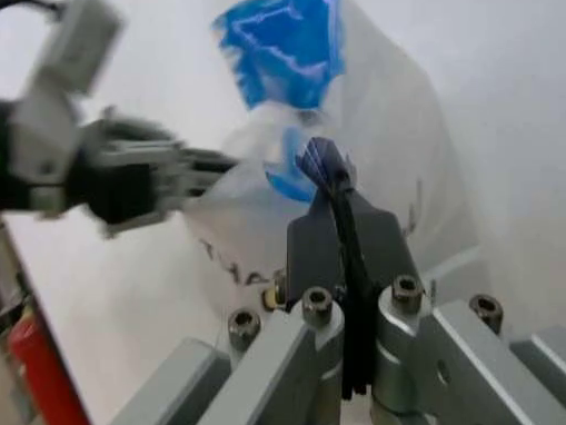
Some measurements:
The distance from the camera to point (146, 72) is 571 millimetres.
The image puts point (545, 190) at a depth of 381 millimetres.
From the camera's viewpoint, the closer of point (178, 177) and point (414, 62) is point (178, 177).
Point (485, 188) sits 406 millimetres from the camera.
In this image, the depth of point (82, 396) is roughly 916 millimetres.
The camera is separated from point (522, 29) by 354 millimetres.
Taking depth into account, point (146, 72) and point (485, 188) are 499 millimetres apart.
